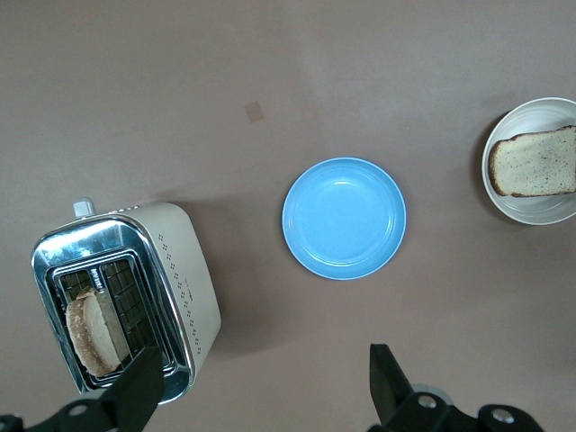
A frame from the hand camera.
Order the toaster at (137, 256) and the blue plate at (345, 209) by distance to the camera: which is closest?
Going with the toaster.

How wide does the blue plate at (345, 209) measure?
Roughly 19.7 centimetres.

